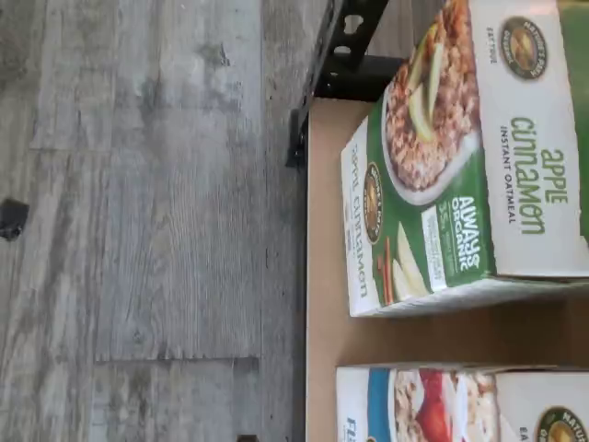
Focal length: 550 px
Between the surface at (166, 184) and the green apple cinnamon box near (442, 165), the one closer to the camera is the green apple cinnamon box near (442, 165).
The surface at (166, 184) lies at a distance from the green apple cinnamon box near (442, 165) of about 307 millimetres.
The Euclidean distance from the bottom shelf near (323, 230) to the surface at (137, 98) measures 223 millimetres.
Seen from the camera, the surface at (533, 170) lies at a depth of 221 millimetres.
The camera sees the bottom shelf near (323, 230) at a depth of 415 millimetres.
